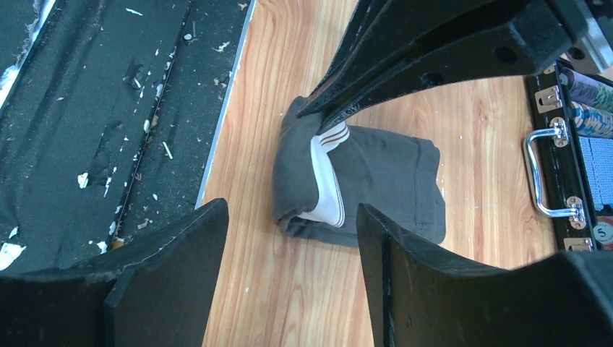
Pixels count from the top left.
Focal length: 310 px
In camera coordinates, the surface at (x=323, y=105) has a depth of 6.6 inches.
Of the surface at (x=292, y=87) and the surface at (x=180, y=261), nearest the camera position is the surface at (x=180, y=261).
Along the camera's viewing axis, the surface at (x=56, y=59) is 6.3 inches out.
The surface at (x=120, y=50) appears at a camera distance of 7.0 inches.
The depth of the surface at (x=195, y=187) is 8.0 inches.
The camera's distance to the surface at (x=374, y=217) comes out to 4.7 inches.
